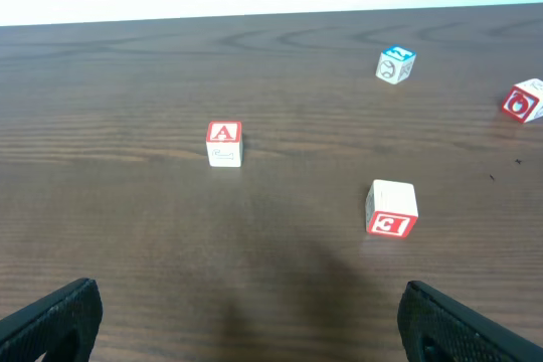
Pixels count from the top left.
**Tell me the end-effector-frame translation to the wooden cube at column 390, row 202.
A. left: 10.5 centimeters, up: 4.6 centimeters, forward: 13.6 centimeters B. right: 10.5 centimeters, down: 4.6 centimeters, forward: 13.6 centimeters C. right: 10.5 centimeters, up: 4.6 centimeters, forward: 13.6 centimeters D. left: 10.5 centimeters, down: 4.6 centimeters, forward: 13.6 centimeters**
B. right: 10.5 centimeters, down: 4.6 centimeters, forward: 13.6 centimeters

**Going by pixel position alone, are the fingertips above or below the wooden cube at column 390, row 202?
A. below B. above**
A. below

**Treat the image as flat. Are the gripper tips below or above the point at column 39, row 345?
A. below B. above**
B. above

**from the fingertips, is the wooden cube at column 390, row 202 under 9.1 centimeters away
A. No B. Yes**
A. No

